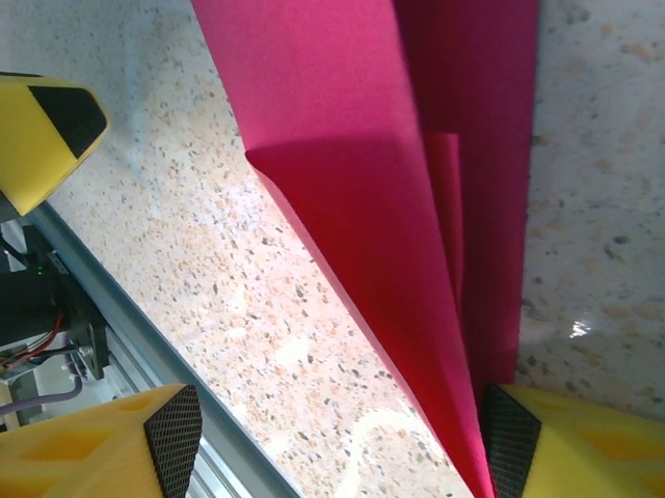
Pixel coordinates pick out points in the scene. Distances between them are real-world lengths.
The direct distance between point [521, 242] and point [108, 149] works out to 0.235 metres.
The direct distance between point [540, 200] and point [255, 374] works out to 0.137 metres.
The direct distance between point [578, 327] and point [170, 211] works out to 0.176 metres.
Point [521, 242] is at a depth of 0.084 metres.
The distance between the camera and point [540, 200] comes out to 0.081 metres.
